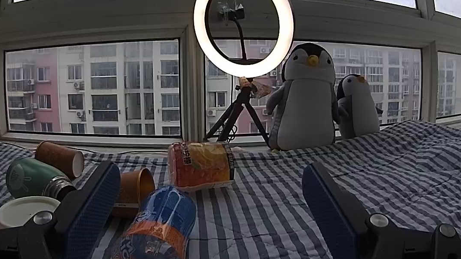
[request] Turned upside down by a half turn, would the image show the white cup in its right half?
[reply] Yes
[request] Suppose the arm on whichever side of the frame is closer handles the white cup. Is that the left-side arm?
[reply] Yes
